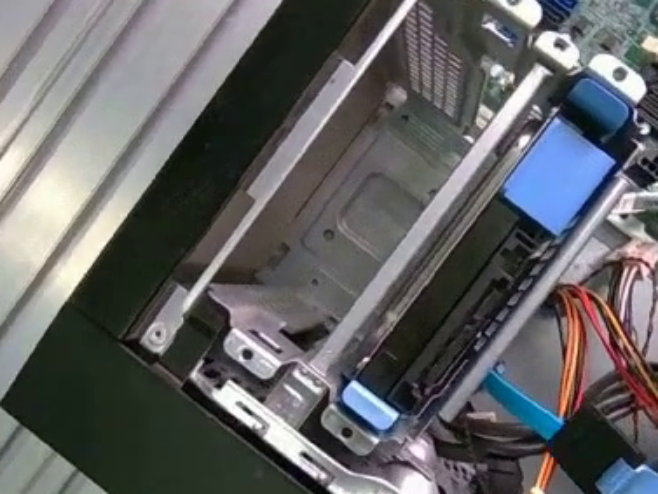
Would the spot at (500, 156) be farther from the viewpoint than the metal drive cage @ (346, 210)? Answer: no
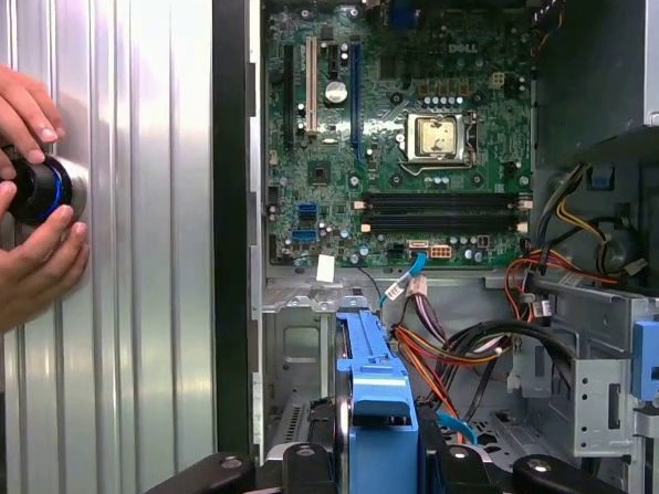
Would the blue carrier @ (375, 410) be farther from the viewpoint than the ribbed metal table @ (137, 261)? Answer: no
